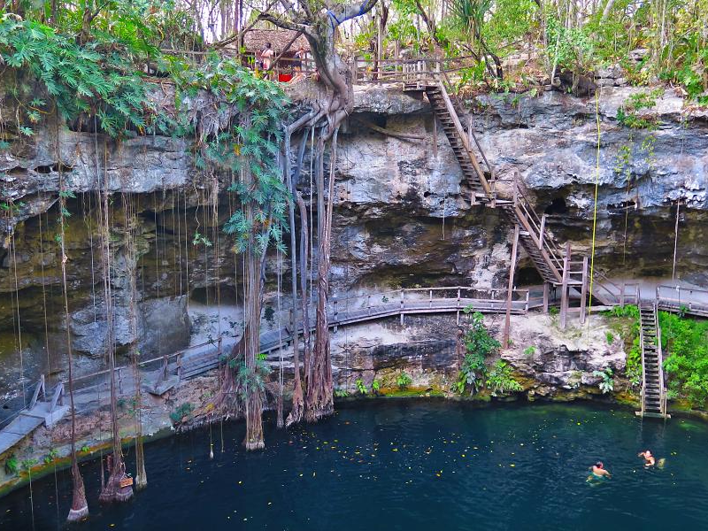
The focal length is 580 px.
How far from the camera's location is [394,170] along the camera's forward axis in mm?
17235

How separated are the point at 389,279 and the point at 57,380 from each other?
1022cm

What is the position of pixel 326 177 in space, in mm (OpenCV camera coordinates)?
(-789, -2488, 16382)

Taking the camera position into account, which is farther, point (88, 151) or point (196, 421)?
point (196, 421)

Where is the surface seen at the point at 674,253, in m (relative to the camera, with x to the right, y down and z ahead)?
(9.67, -0.36, 17.62)

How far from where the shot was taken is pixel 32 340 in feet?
46.1

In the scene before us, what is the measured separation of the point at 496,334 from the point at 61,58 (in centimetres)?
1295

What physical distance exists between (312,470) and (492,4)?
15.8 m

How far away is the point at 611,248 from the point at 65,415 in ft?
53.2

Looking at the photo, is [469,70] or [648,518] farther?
[469,70]

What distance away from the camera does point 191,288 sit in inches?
663

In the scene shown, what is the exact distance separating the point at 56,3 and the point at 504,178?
489 inches

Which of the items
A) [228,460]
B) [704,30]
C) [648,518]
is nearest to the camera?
[648,518]

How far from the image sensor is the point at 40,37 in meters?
10.2

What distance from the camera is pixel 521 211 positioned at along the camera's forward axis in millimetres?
17297

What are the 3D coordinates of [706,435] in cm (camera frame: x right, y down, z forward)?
(855, 413, 1417)

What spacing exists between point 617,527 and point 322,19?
11.7m

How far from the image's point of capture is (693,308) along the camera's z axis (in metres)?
17.0

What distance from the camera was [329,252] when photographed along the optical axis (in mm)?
16165

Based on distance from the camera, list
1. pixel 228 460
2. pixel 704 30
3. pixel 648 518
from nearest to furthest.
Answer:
pixel 648 518, pixel 228 460, pixel 704 30

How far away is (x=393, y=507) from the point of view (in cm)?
1144

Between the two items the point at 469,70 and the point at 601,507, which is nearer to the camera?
the point at 601,507

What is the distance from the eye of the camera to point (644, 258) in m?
19.1
